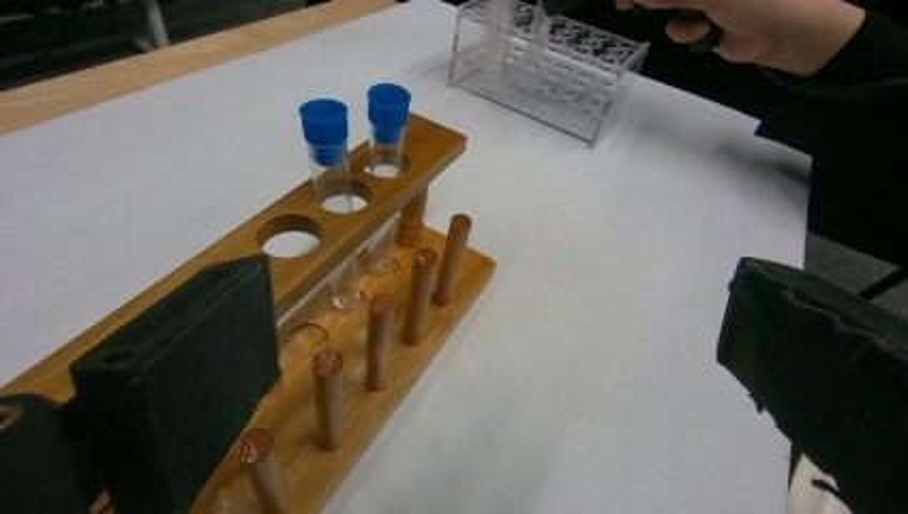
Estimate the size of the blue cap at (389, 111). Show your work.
Physical span ≈ 2.2 cm
Edges: (389, 84), (389, 142)
Apparent span = 142 − 84 = 58 px
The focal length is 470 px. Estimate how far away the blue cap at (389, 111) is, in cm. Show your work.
Depth = focal length × physical span / apparent span = 470 × 2.2 / 58 = 17.8 cm
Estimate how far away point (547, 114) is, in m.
0.432
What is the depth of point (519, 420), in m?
0.222
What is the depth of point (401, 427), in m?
0.212
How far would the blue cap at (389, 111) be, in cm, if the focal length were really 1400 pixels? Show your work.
Depth = focal length × physical span / apparent span = 1400 × 2.2 / 58 = 53.1 cm
